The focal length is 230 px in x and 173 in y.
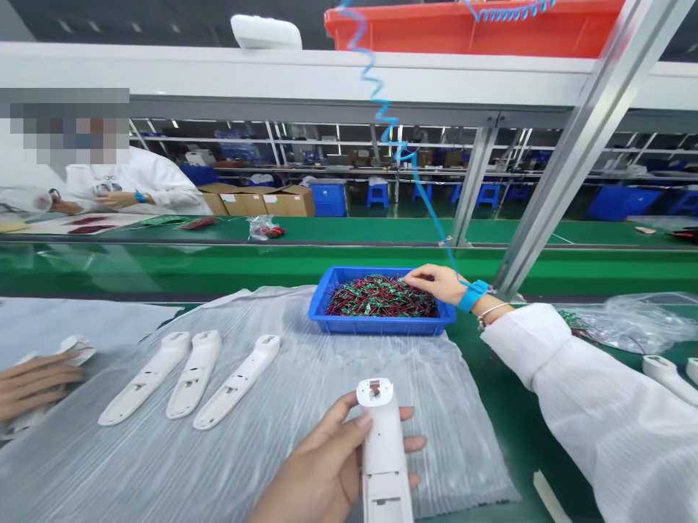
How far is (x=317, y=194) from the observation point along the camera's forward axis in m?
3.411

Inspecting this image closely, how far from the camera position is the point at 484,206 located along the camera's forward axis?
15.624ft

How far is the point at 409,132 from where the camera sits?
3.622 metres

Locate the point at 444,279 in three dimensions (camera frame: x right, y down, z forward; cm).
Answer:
(14.3, 3.5, 31.8)

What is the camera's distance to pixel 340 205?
3.570m

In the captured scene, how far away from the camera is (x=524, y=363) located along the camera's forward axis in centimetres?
22.4

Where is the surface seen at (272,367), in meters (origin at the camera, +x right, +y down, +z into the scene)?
(-0.114, 0.216, 0.374)

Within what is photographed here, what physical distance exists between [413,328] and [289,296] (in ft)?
0.916

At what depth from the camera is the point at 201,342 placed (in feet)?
1.386

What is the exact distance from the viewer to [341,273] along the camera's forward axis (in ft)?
1.710

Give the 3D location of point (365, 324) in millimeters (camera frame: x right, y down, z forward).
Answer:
(30, 145, 395)

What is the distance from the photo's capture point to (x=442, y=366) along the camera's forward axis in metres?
0.331

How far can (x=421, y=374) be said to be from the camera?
327mm
